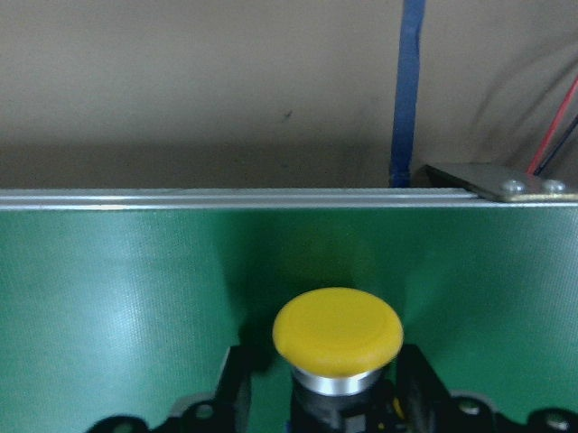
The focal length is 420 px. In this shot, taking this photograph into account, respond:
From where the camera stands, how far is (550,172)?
207mm

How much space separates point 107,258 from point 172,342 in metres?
0.038

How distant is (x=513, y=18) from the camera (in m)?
0.187

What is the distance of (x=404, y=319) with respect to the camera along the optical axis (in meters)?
0.151

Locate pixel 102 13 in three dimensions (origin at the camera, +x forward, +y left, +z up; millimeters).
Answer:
(184, 83, 89)

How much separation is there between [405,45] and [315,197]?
0.093 m

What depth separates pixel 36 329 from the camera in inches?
5.89

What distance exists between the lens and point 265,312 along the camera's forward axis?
149mm

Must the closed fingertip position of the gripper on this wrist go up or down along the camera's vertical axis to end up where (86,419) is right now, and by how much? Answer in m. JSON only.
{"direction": "down", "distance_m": 0.020}

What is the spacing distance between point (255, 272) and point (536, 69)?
0.528ft

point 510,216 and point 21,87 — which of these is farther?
point 21,87

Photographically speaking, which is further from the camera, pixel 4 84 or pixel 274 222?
pixel 4 84

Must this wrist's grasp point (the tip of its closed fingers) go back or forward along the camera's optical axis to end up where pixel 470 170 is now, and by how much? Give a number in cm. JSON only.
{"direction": "forward", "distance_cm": 2.5}

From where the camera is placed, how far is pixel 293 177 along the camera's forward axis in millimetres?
206

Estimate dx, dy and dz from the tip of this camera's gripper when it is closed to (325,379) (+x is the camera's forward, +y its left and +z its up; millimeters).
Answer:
(-36, 2, 9)

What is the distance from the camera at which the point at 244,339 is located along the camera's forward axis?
0.500ft

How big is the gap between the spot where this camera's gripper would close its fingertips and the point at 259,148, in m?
0.103

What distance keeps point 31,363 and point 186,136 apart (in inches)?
4.43

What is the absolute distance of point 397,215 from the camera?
0.139 meters

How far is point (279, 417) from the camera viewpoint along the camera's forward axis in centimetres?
16.2

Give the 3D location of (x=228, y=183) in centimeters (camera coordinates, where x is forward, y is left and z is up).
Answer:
(20.6, 3.1, 1.6)

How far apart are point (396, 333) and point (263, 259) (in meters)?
0.049

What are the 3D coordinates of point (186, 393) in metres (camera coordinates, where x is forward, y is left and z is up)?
(0.158, 0.039, -0.067)

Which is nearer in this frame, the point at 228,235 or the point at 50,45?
the point at 228,235

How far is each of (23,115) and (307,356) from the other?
0.173 metres
